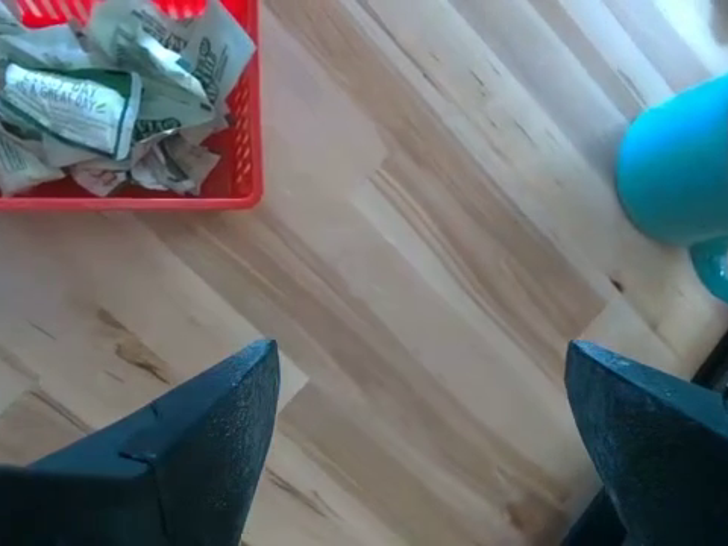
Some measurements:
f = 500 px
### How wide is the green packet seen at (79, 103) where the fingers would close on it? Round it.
My estimate is 3 cm.

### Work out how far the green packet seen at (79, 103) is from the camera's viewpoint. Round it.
21 cm from the camera.

